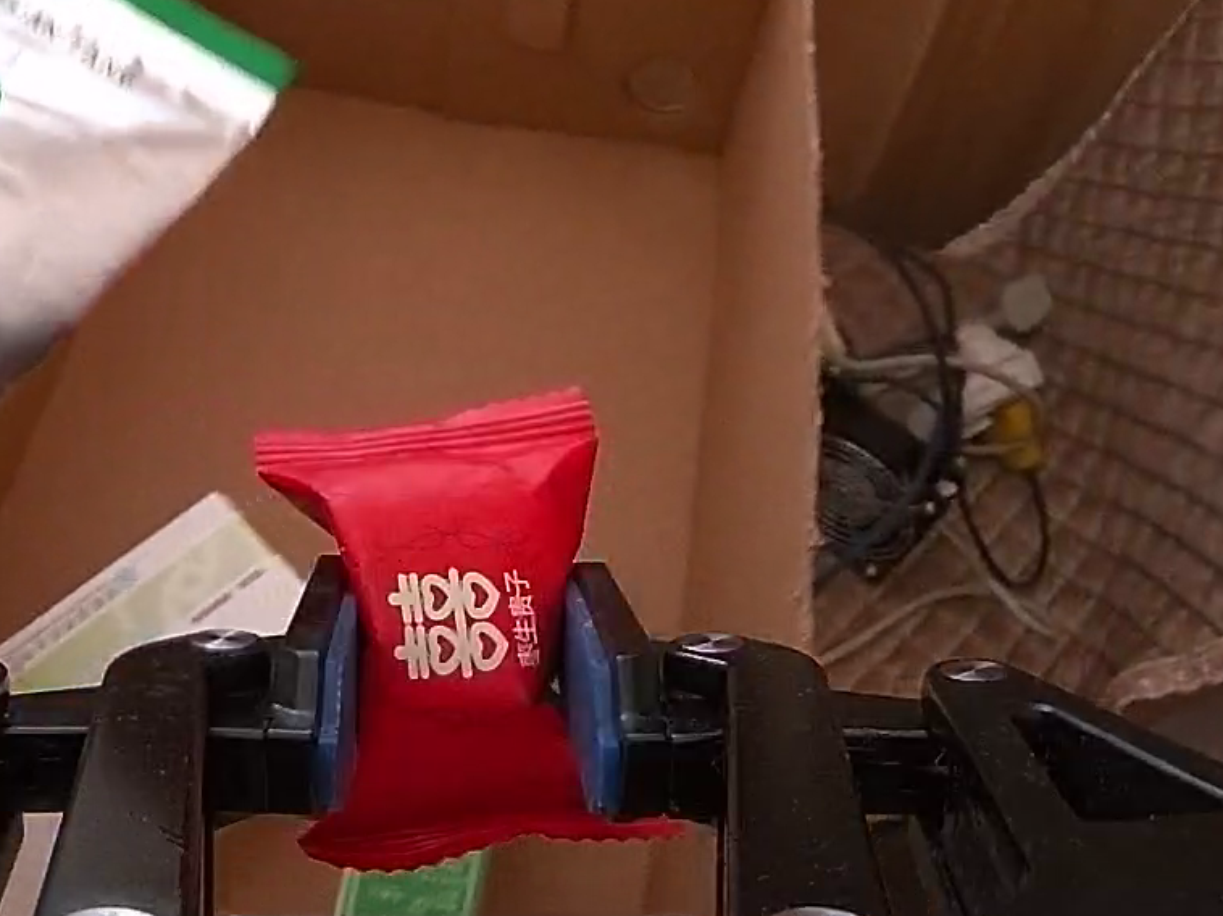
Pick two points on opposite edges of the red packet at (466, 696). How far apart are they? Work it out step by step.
Actual span ≈ 5.4 cm
Edges: (427, 423), (488, 844)
Span in pixels = √((488 − 427)² + (844 − 423)²) = 425 px
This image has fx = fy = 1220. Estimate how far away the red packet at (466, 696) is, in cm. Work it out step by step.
Distance from the camera = focal length × actual span ÷ span in pixels = 1220 × 5.4 ÷ 425 = 15.5 cm
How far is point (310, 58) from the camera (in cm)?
45.4
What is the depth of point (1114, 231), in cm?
72.9
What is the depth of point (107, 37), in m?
0.177
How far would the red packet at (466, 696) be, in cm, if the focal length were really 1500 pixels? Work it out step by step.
Distance from the camera = focal length × actual span ÷ span in pixels = 1500 × 5.4 ÷ 425 = 19.1 cm
